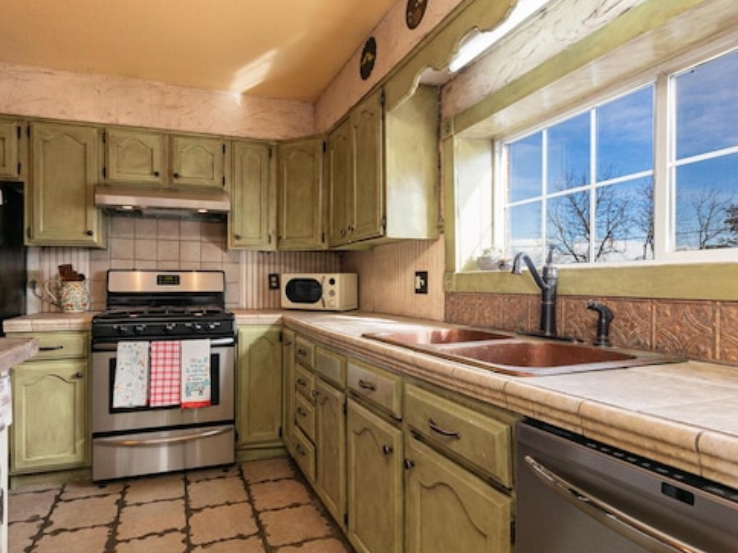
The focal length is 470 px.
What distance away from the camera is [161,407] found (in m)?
2.44

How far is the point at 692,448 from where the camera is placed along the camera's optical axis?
2.11ft

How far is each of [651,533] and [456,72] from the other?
1.99 m

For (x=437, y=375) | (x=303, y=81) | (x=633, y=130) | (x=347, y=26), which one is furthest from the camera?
(x=303, y=81)

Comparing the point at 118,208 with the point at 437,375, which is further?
the point at 118,208

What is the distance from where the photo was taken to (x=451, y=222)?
87.8 inches

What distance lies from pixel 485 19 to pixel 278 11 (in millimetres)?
1400

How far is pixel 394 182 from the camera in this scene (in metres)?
2.27

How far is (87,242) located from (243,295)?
3.52 feet

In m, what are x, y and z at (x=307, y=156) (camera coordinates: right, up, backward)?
(-0.42, 0.80, -3.11)

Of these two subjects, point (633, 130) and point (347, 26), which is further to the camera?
point (347, 26)

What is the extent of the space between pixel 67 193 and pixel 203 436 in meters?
1.66

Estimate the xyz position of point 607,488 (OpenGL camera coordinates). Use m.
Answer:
(0.37, -0.33, -0.77)

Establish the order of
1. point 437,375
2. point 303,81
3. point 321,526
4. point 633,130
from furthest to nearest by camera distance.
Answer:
point 303,81 → point 321,526 → point 633,130 → point 437,375

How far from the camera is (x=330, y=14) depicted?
2.39m

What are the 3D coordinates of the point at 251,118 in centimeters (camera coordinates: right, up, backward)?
(-86, 114, -334)

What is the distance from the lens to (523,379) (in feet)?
3.20

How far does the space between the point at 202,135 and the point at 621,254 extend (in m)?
2.49

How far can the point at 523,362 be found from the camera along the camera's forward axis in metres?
1.62

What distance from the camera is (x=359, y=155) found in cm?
253

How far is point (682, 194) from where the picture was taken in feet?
4.87

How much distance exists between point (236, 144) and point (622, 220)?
7.67 feet

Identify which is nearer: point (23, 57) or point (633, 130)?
point (633, 130)
